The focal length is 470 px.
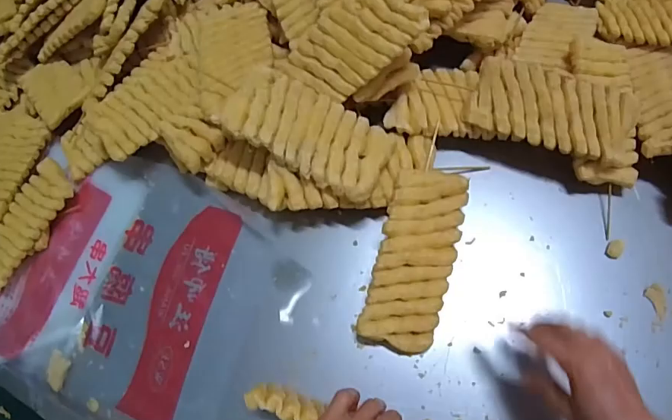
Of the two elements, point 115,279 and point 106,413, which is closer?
point 106,413

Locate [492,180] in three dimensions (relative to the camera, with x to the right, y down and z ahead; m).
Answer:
(0.165, -0.035, 0.479)

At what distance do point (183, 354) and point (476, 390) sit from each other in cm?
30.3

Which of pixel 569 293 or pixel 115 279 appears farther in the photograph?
pixel 115 279

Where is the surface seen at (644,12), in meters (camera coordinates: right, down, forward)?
(0.354, -0.260, 0.439)

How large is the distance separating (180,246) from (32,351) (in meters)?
0.231

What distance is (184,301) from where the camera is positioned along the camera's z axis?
1.576 ft

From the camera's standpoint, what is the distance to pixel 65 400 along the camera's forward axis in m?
0.451

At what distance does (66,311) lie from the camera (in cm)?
49.5

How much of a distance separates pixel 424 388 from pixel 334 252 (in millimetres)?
162

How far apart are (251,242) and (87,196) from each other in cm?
24.5

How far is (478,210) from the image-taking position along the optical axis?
468 mm

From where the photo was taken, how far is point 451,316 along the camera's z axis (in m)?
0.437

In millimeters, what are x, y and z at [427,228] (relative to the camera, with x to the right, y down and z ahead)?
(85, 17, 431)

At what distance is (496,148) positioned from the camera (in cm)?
49.1

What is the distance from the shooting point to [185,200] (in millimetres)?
522

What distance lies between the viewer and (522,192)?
47.0 centimetres

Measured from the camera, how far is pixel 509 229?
0.459 m

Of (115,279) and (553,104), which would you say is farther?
(115,279)

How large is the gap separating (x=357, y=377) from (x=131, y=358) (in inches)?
10.22

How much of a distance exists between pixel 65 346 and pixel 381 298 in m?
0.380
